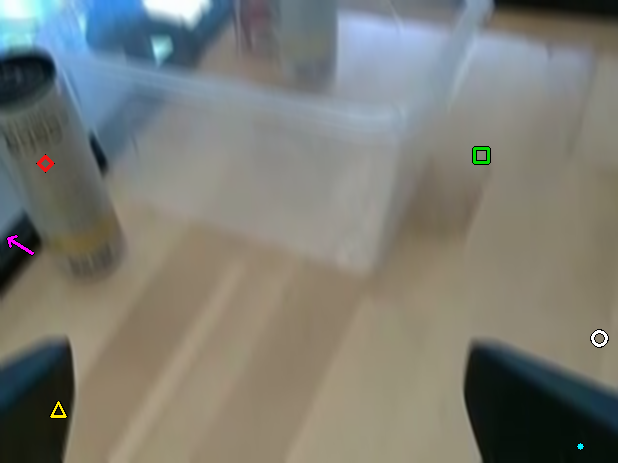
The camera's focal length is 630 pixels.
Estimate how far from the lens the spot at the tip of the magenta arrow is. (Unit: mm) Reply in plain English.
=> Its depth is about 443 mm.
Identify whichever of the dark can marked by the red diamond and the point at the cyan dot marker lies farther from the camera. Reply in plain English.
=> I'd go with the dark can marked by the red diamond.
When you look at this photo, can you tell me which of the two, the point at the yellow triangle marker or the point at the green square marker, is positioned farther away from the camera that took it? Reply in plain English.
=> My answer is the point at the green square marker.
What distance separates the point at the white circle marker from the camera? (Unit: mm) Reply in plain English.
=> It's 399 mm away.
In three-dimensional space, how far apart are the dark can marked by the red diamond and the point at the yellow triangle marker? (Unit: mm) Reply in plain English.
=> Straight line: 296 mm.
